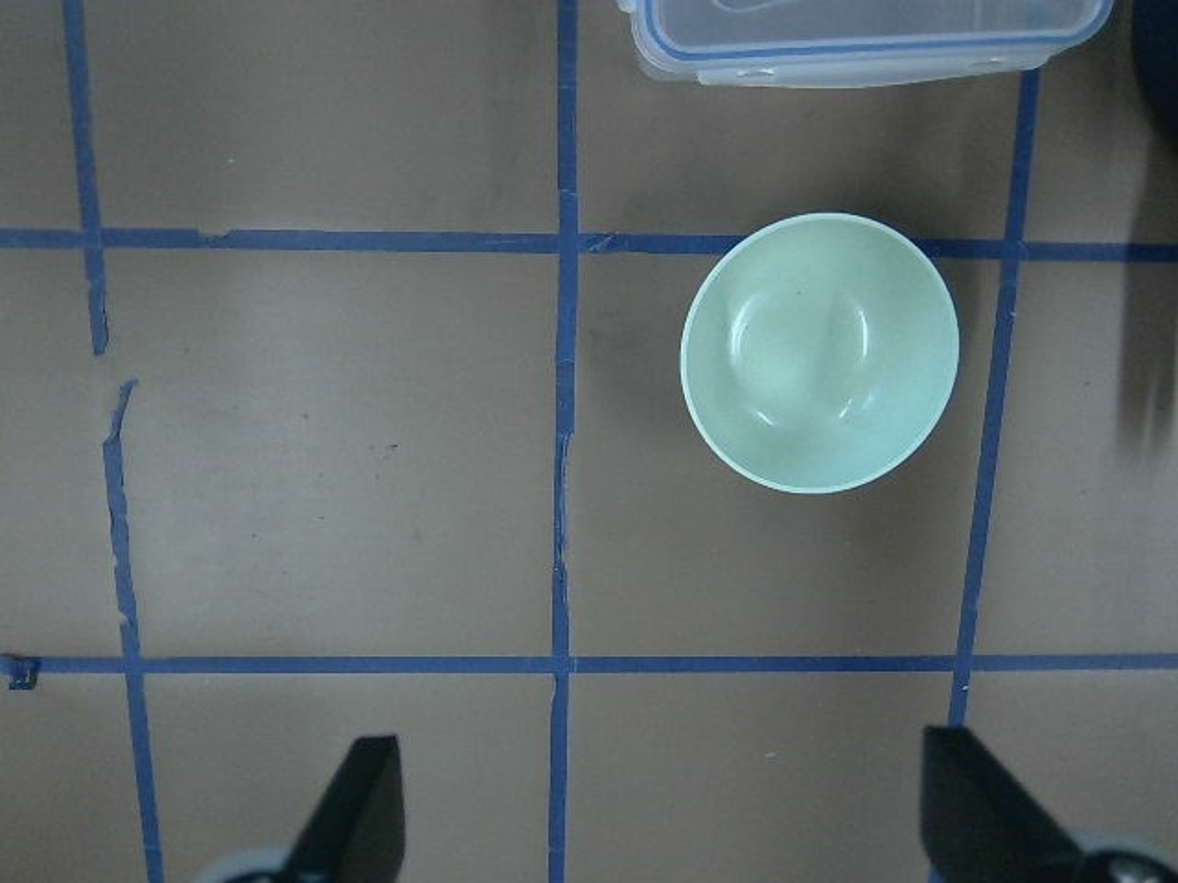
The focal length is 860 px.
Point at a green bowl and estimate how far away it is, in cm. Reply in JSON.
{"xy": [819, 332], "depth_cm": 46.2}
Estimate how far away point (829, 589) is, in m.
0.498
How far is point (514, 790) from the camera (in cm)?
51.8
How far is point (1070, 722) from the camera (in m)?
0.520
